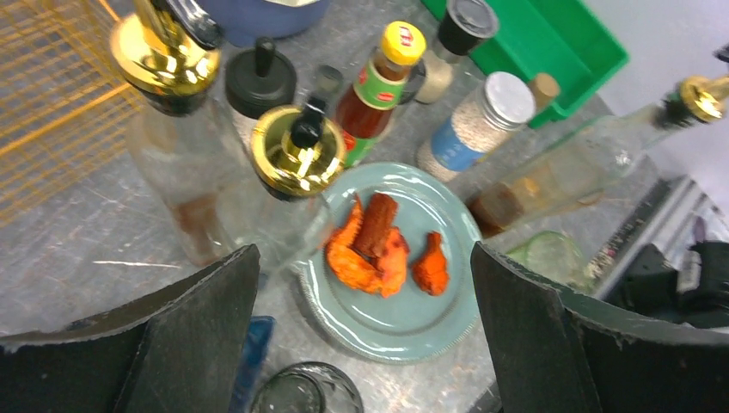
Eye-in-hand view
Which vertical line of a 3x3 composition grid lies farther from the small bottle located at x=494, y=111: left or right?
left
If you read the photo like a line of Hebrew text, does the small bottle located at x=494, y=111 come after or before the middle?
before
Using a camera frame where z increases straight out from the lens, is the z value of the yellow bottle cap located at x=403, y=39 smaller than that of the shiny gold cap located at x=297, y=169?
no
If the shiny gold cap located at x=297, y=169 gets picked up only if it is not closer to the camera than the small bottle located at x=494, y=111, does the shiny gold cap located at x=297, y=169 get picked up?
no
